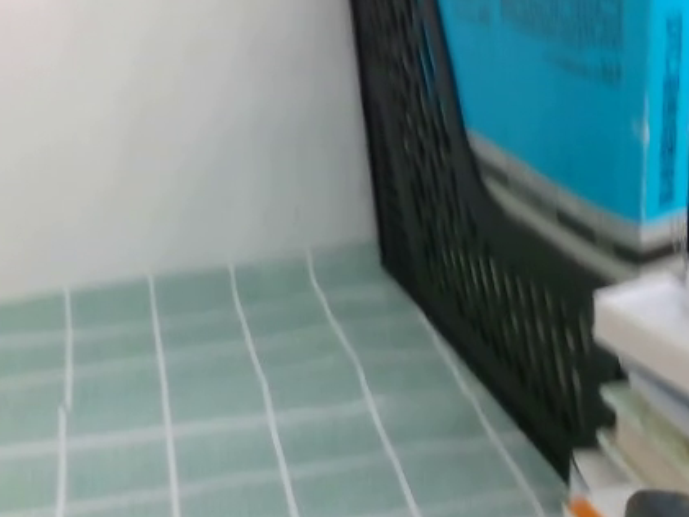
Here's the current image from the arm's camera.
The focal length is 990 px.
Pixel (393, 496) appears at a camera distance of 43.0 centimeters.
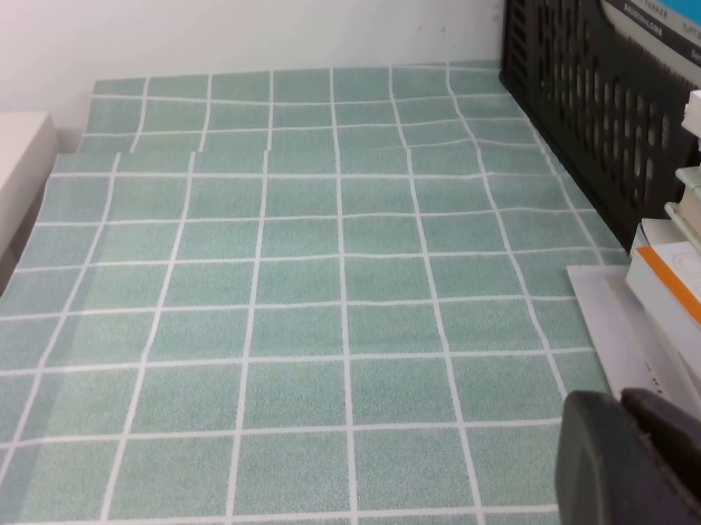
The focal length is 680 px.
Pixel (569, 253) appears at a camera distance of 40.3 centimeters.
